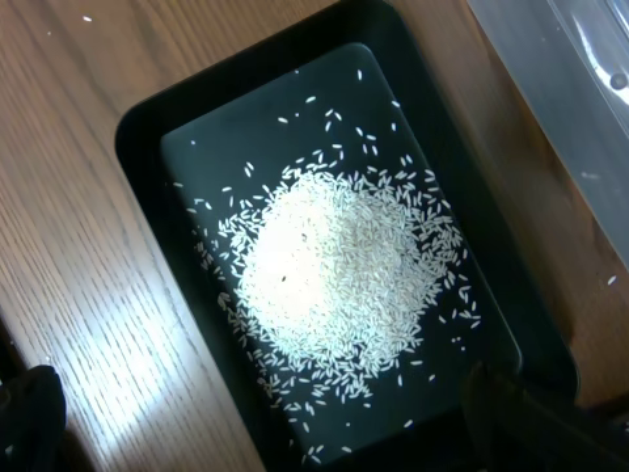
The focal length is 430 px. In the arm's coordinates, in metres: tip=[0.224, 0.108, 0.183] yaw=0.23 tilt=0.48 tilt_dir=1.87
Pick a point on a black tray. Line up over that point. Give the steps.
Black tray: at (185, 144)
Spot straight below the gripper: (268, 293)
Error right in the picture: about -0.057 m
Error up in the picture: about 0.099 m
Picture right, in the arm's axes = (cos(yaw), sin(yaw)) = (cos(0.23), sin(0.23)) = (0.974, 0.228)
Picture up, in the arm's axes = (-sin(yaw), cos(yaw)) = (-0.228, 0.974)
Move = error right * picture right + error up * picture up = -0.057 * (0.974, 0.228) + 0.099 * (-0.228, 0.974) = (-0.078, 0.083) m
New position = tip + move = (0.224, 0.108) + (-0.078, 0.083) = (0.146, 0.191) m
Distance to move = sqrt((-0.078)^2 + 0.083^2) = 0.114 m
Lined up already (within 0.02 m)? 0.114 >= 0.02, so no
